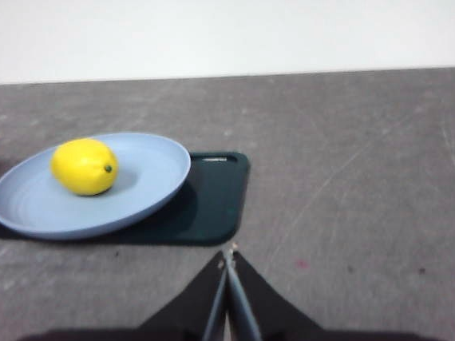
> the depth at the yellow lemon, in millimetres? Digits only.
348
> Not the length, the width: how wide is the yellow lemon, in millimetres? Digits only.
66
